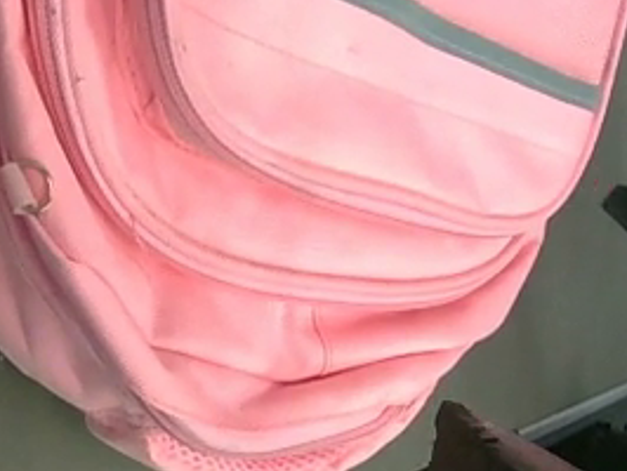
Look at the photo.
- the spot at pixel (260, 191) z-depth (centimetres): 26.1
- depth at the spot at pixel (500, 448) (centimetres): 12.4
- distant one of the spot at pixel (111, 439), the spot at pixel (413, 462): spot at pixel (413, 462)
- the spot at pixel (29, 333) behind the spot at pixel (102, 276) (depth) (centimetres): 3.5
